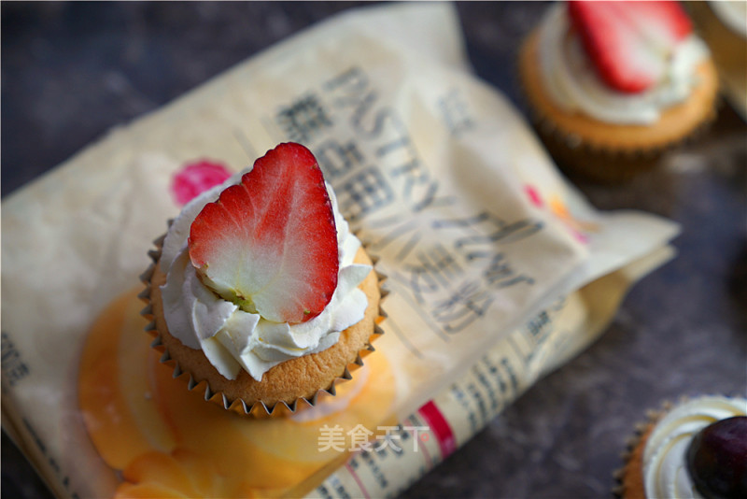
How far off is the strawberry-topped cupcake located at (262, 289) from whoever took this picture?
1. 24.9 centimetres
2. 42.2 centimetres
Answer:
1. 24.9 centimetres
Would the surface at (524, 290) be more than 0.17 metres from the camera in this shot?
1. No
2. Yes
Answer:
2. Yes
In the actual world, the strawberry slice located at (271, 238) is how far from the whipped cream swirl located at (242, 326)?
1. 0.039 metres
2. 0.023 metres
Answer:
2. 0.023 metres
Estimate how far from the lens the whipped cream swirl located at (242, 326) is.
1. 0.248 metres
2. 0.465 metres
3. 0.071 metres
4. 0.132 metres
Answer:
1. 0.248 metres
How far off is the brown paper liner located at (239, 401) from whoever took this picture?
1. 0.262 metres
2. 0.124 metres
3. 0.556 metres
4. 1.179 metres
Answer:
1. 0.262 metres
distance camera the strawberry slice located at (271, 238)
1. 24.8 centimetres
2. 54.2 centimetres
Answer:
1. 24.8 centimetres
